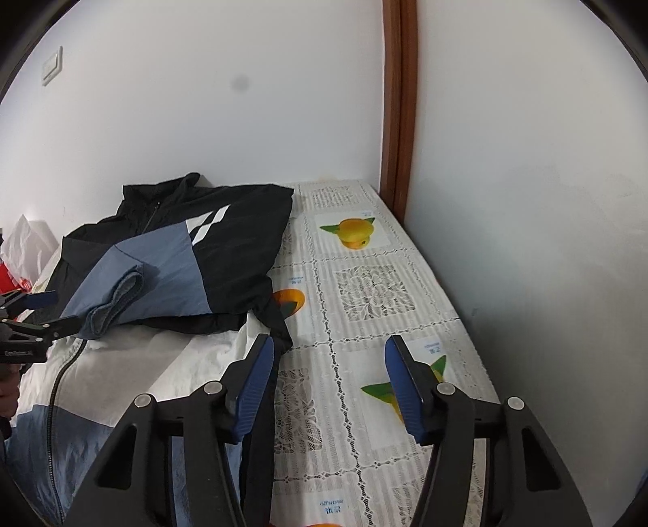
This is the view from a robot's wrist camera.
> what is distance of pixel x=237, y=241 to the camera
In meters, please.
Approx. 0.313 m
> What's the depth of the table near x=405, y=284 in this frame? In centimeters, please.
Approx. 29.0 cm
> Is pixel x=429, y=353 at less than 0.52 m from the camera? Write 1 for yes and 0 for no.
1
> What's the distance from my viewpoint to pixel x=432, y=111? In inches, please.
Approx. 12.9 in
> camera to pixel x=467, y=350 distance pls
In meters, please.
Approx. 0.221 m
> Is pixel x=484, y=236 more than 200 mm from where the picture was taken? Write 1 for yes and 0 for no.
1
